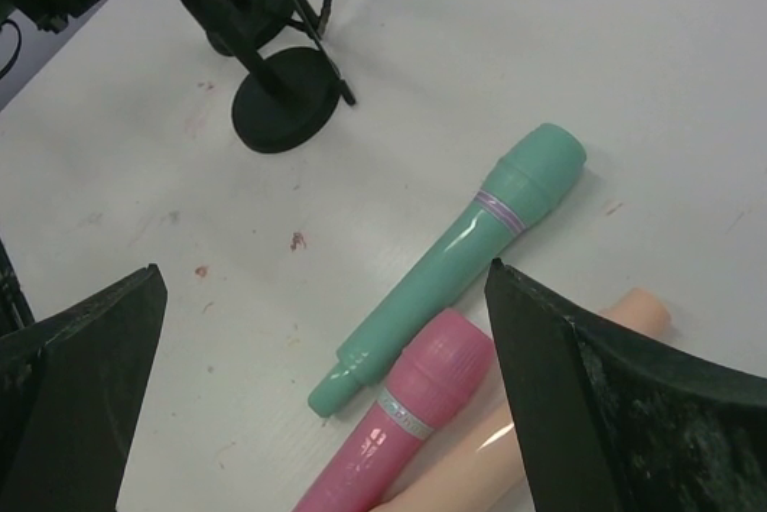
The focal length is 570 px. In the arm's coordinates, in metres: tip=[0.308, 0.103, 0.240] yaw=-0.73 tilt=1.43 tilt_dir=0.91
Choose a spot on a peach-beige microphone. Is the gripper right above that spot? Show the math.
Peach-beige microphone: at (441, 505)
Going straight down, the gripper lands at: (486, 413)
Gap right in the picture ~ -0.028 m
Gap up in the picture ~ -0.044 m
Picture right, in the arm's axes = (cos(yaw), sin(yaw)) = (cos(-0.73), sin(-0.73)) = (0.745, -0.667)
Picture up, in the arm's axes = (-sin(yaw), cos(yaw)) = (0.667, 0.745)
Move = gap right * picture right + gap up * picture up = -0.028 * (0.745, -0.667) + (-0.044) * (0.667, 0.745) = (-0.050, -0.014) m
Goal = tip + move = (0.308, 0.103) + (-0.050, -0.014) = (0.258, 0.089) m
Distance to move = sqrt((-0.050)**2 + (-0.014)**2) = 0.052 m
Lined up (within 0.02 m)? 0.052 >= 0.02, so no
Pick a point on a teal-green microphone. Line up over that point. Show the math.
Teal-green microphone: at (527, 182)
Going straight down, the gripper lands at: (486, 413)
Gap right in the picture ~ 0.045 m
Gap up in the picture ~ 0.127 m
Picture right, in the arm's axes = (cos(yaw), sin(yaw)) = (cos(-0.73), sin(-0.73)) = (0.745, -0.667)
Picture up, in the arm's axes = (-sin(yaw), cos(yaw)) = (0.667, 0.745)
Move = gap right * picture right + gap up * picture up = 0.045 * (0.745, -0.667) + 0.127 * (0.667, 0.745) = (0.118, 0.065) m
Goal = tip + move = (0.308, 0.103) + (0.118, 0.065) = (0.426, 0.168) m
Distance to move = sqrt(0.118**2 + 0.065**2) = 0.135 m
Lined up before the move (within 0.02 m)? 0.135 >= 0.02, so no
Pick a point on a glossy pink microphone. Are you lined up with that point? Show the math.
Glossy pink microphone: at (441, 368)
Going straight down, the gripper lands at: (486, 413)
Gap right in the picture ~ -0.020 m
Gap up in the picture ~ 0.024 m
Picture right, in the arm's axes = (cos(yaw), sin(yaw)) = (cos(-0.73), sin(-0.73)) = (0.745, -0.667)
Picture up, in the arm's axes = (-sin(yaw), cos(yaw)) = (0.667, 0.745)
Move = gap right * picture right + gap up * picture up = -0.020 * (0.745, -0.667) + 0.024 * (0.667, 0.745) = (0.001, 0.031) m
Goal = tip + move = (0.308, 0.103) + (0.001, 0.031) = (0.309, 0.134) m
Distance to move = sqrt(0.001**2 + 0.031**2) = 0.031 m
Lined up (within 0.02 m)? 0.031 >= 0.02, so no
